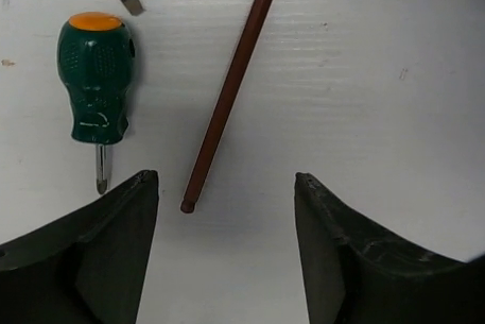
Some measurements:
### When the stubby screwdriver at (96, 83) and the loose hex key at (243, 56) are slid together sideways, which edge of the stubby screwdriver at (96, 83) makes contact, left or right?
Right.

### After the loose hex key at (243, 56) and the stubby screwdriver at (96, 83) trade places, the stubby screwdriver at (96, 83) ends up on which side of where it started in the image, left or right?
Right.

